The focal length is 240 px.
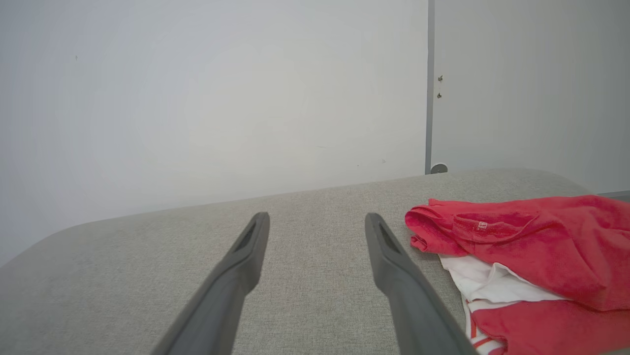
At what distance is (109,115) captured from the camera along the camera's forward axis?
598mm

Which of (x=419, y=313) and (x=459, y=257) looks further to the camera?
(x=459, y=257)

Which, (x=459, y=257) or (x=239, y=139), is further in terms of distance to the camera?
(x=239, y=139)

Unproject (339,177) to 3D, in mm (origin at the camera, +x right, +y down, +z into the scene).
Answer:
(68, -50, 638)

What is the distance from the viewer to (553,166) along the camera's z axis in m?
0.61

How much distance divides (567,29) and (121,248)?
3.120 feet

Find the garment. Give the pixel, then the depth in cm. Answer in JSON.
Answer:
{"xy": [531, 246], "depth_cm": 19.6}

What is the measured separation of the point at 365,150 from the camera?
59.8cm

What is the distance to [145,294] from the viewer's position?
0.28 meters

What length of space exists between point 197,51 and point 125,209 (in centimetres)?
53.2

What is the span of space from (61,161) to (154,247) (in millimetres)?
605

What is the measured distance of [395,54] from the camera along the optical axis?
0.50 m

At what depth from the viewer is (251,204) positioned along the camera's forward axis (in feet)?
1.44

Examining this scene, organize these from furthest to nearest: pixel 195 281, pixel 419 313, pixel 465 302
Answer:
pixel 195 281, pixel 465 302, pixel 419 313

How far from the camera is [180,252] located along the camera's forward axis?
33.7cm

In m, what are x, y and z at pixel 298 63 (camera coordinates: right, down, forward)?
(-0.034, -0.285, 0.520)

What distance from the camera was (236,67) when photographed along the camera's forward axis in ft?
1.75

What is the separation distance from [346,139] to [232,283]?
1.815ft
